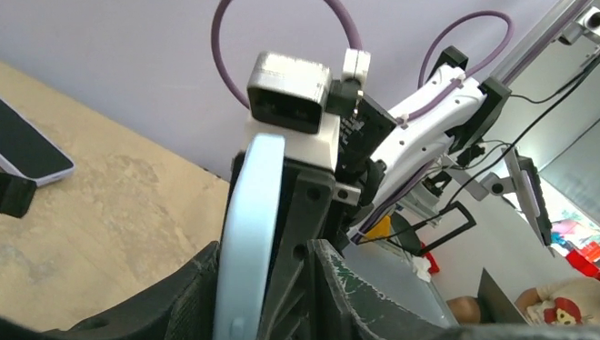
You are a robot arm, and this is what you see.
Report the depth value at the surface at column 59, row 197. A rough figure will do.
46 cm
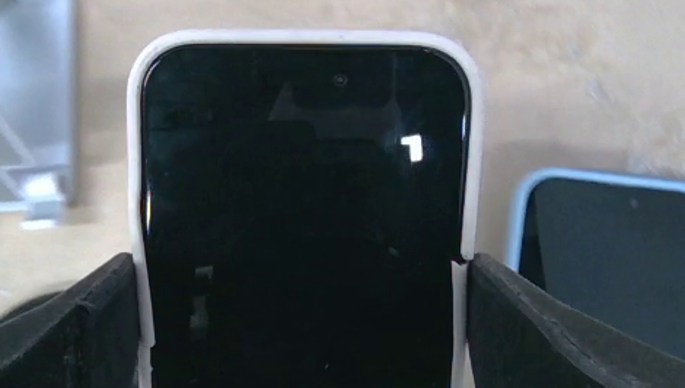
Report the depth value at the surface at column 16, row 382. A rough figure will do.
8 cm
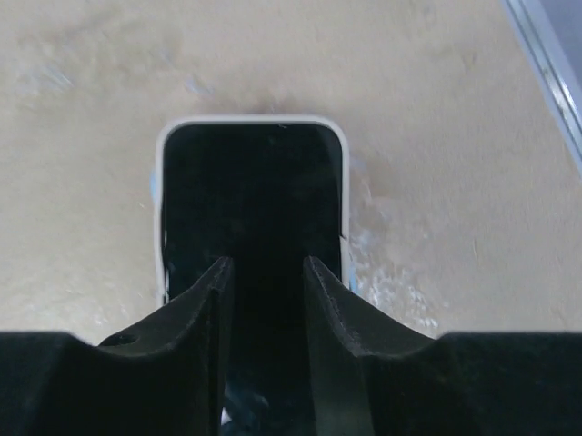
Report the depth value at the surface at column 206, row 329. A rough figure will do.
9 cm
